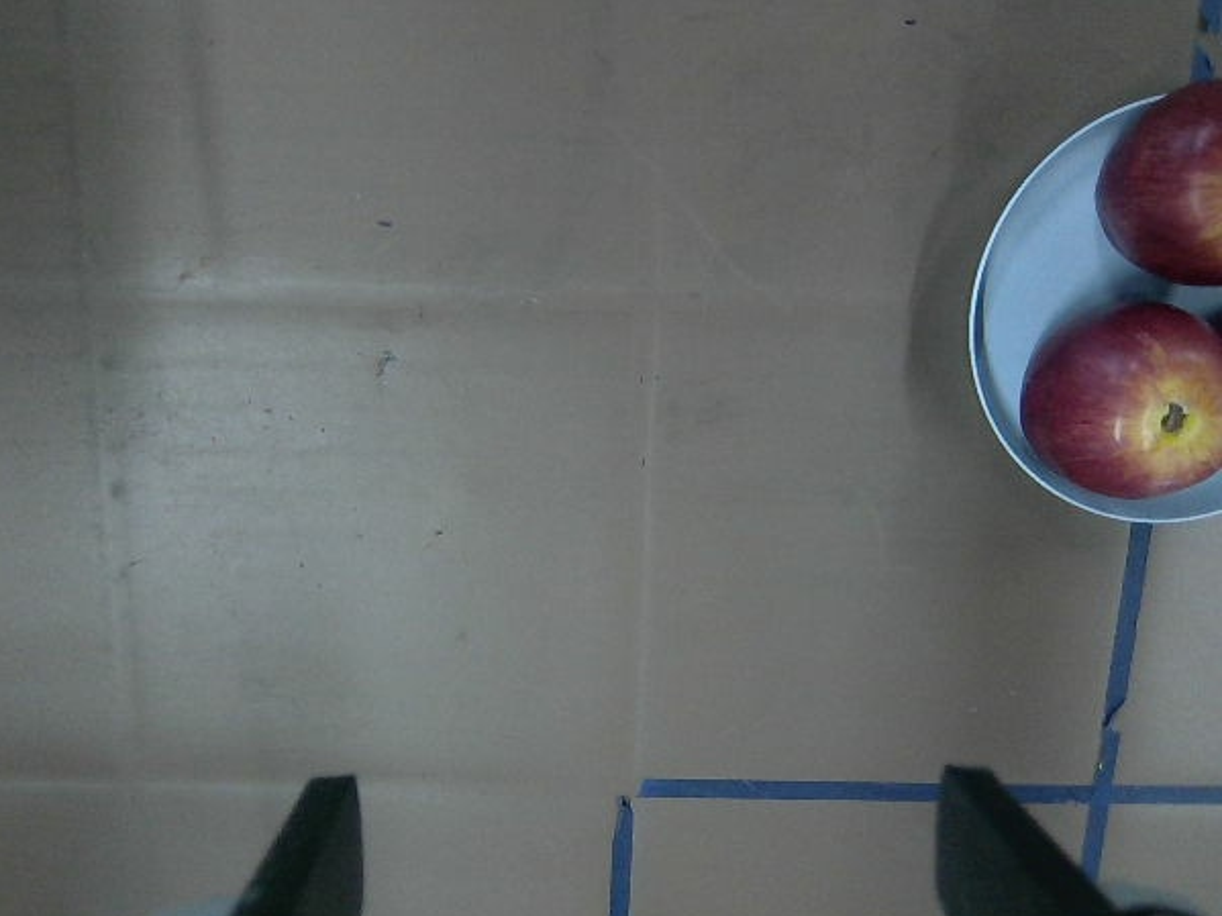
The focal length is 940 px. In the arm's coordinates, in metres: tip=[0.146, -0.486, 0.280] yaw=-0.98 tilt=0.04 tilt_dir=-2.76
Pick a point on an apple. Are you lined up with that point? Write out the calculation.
Apple: at (1125, 386)
Where the gripper would land: (607, 496)
Error right in the picture ~ 0.197 m
Error up in the picture ~ 0.053 m
Picture right, in the arm's axes = (cos(yaw), sin(yaw)) = (cos(-0.98), sin(-0.98)) = (0.557, -0.830)
Picture up, in the arm's axes = (-sin(yaw), cos(yaw)) = (0.830, 0.557)
Move = error right * picture right + error up * picture up = 0.197 * (0.557, -0.830) + 0.053 * (0.830, 0.557) = (0.154, -0.134) m
Target = tip + move = (0.146, -0.486) + (0.154, -0.134) = (0.300, -0.620) m
Length of the move = sqrt(0.154**2 + (-0.134)**2) = 0.204 m
Lined up (within 0.02 m)? 0.204 >= 0.02, so no
